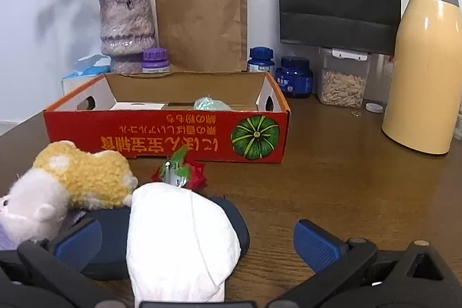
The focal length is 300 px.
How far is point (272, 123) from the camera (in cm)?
34.2
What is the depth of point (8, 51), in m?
0.864
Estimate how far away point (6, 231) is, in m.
0.196
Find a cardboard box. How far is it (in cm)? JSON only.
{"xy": [132, 115], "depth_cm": 35.4}
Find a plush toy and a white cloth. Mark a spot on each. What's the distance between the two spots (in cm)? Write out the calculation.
Plush toy: at (66, 176), depth: about 24.0 cm
White cloth: at (183, 244), depth: about 19.3 cm
Offset across the image: about 11.3 cm
Depth offset = 24.0 - 19.3 = 4.7 cm
Distance = sqrt(offset across the image^2 + depth offset^2) = sqrt(11.3^2 + 4.7^2) = 12.2 cm
